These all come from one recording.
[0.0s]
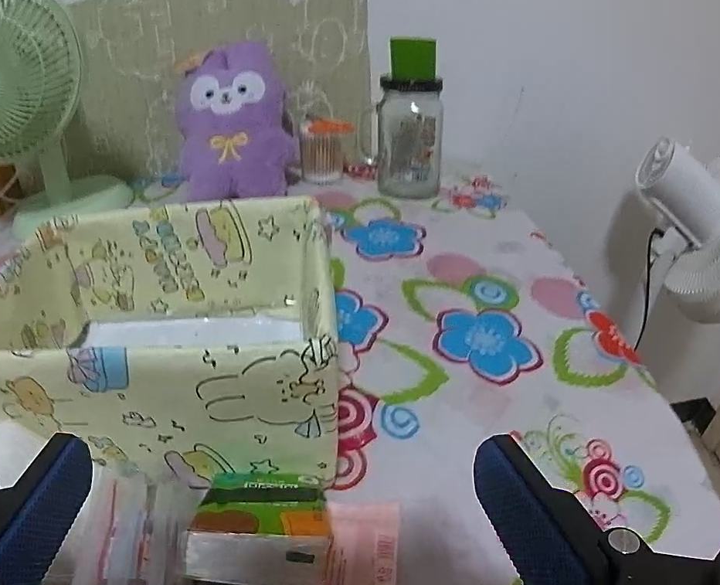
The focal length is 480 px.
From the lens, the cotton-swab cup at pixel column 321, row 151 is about 0.572 m away.
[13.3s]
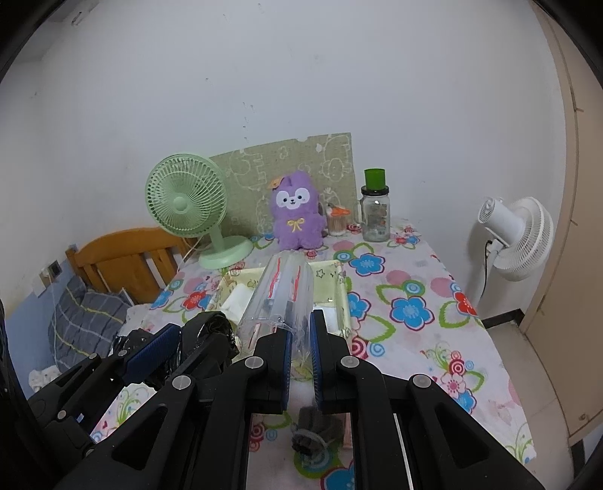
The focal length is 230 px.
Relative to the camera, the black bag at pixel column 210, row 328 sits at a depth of 0.141 m.
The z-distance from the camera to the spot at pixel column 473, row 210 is 0.651 m.
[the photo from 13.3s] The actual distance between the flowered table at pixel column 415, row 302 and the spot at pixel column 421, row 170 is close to 0.451 m.
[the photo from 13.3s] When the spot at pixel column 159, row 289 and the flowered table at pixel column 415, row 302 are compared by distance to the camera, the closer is the flowered table at pixel column 415, row 302.
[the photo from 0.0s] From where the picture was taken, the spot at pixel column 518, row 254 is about 0.450 m away.
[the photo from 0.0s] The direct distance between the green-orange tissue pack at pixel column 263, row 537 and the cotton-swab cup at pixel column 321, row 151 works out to 0.498 m.
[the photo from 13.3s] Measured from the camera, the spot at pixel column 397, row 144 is 0.581 m away.
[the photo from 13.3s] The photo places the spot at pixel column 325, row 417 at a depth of 0.212 m.
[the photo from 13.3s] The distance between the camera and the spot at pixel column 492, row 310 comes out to 0.906 m.
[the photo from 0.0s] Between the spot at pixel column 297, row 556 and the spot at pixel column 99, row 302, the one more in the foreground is the spot at pixel column 297, row 556.
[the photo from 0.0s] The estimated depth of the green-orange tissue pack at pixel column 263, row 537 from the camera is 0.148 m.
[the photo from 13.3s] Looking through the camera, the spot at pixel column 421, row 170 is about 0.611 m away.
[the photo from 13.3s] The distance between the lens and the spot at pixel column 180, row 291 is 0.543 m.
